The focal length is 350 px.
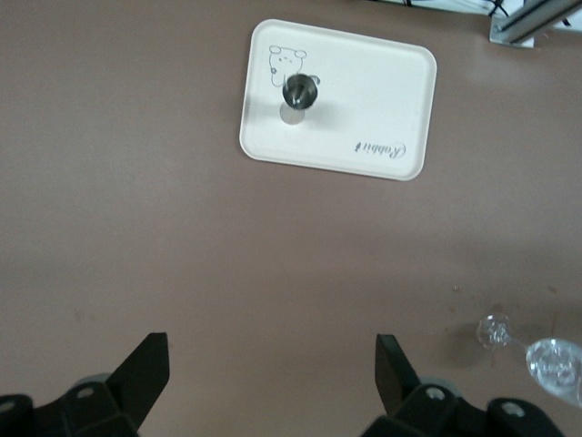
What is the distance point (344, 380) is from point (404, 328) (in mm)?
139

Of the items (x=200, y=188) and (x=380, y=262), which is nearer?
(x=200, y=188)

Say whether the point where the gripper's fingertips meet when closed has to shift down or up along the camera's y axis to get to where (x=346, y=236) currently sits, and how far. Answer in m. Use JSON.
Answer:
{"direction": "up", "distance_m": 0.039}

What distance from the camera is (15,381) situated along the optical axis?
22.03 inches

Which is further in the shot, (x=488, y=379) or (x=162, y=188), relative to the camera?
(x=488, y=379)

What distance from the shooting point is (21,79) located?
1.734ft

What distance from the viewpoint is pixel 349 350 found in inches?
24.05

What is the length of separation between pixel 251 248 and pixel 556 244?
0.550 m

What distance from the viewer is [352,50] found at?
57.2 centimetres

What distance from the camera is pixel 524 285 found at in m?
0.636

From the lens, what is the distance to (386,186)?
1.957ft

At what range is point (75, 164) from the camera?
0.545m

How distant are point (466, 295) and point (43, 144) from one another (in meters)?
0.744

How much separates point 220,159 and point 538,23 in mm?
528

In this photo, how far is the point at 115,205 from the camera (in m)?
0.555

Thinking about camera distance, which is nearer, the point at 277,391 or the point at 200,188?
the point at 200,188

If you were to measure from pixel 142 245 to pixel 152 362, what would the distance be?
1.535 feet

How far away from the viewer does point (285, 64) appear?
0.564 metres

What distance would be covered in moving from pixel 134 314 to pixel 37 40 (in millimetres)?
444

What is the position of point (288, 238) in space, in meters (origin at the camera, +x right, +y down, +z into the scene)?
(-0.009, 0.026, 0.587)

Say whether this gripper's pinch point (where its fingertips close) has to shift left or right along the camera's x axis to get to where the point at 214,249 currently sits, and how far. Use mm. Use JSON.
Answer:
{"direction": "left", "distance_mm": 120}

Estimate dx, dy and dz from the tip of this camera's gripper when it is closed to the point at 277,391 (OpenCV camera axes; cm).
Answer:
(-1.7, 22.7, 43.9)

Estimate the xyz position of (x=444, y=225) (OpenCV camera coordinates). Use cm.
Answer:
(26.2, 0.5, 61.2)

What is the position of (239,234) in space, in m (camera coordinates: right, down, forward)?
(-0.089, 0.020, 0.578)

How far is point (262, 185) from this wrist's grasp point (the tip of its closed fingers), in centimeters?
43.2
